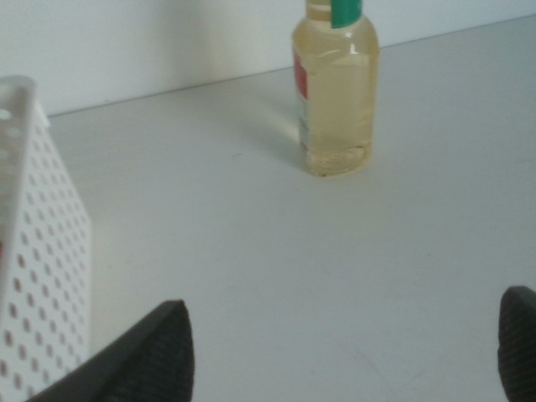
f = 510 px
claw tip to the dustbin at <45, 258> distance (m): 0.255
